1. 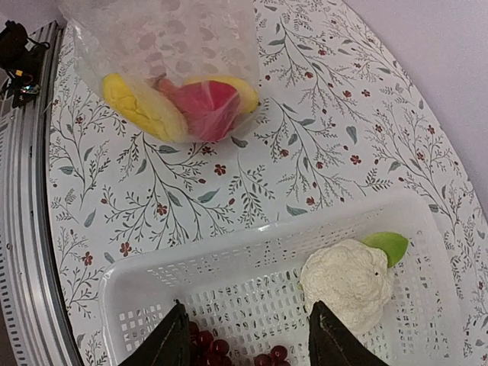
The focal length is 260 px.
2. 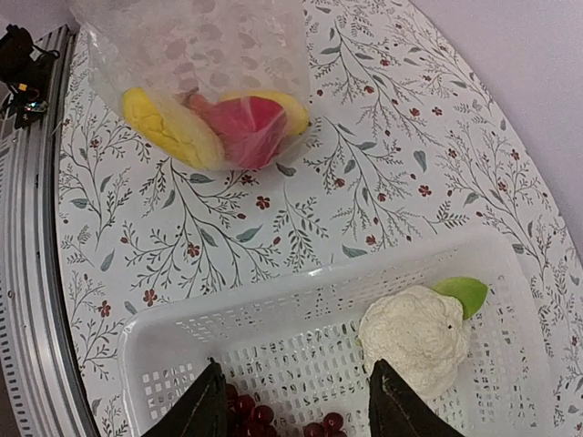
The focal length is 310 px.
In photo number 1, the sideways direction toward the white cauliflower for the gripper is right.
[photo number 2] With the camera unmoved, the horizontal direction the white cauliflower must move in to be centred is left.
